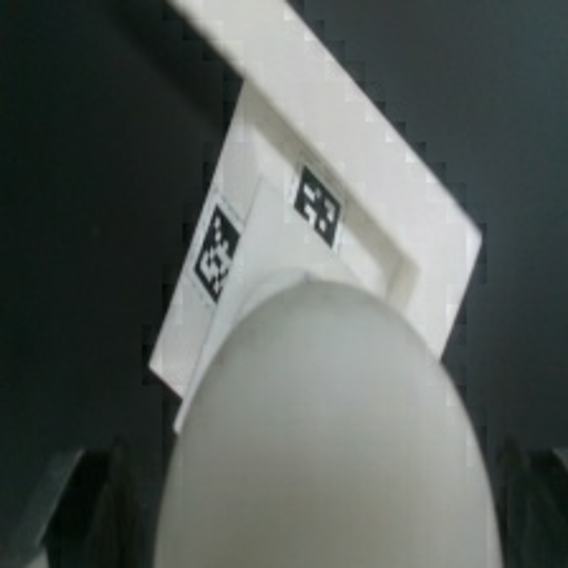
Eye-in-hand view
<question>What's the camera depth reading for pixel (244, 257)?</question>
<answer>Approx. 5.0 in.</answer>
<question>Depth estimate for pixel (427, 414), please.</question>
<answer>Approx. 2.6 in.</answer>
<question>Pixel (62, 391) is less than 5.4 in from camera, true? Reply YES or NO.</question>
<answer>NO.</answer>
